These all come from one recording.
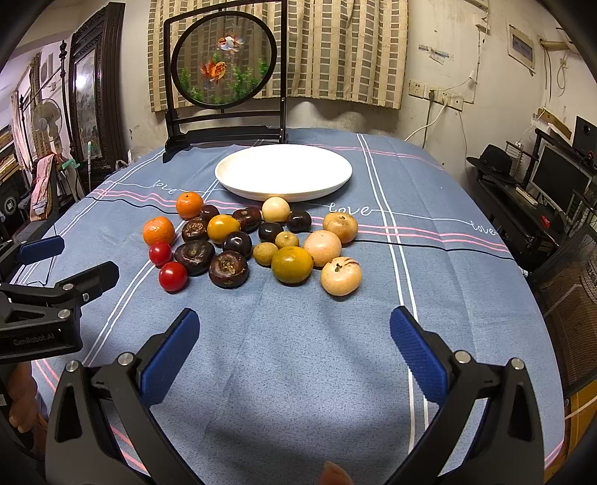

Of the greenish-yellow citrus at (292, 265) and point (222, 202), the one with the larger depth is point (222, 202).
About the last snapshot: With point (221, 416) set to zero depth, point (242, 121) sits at 1023 millimeters.
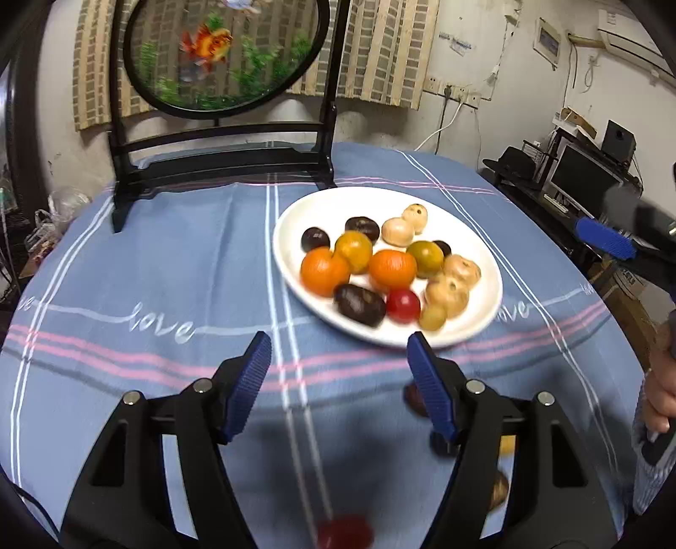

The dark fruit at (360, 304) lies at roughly 196 millimeters from the camera.
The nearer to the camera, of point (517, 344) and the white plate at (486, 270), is point (517, 344).
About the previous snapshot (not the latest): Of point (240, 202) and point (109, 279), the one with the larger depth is point (240, 202).
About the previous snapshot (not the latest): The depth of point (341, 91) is 934 millimeters.
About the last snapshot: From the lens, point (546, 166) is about 1054 millimeters away.
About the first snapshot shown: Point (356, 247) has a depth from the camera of 279 millimeters.
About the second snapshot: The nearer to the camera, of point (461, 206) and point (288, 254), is point (288, 254).
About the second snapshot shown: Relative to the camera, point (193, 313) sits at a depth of 203 millimeters.
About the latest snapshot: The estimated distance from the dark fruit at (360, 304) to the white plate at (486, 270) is 175 millimeters.
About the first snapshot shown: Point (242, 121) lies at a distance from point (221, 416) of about 1337 millimeters.
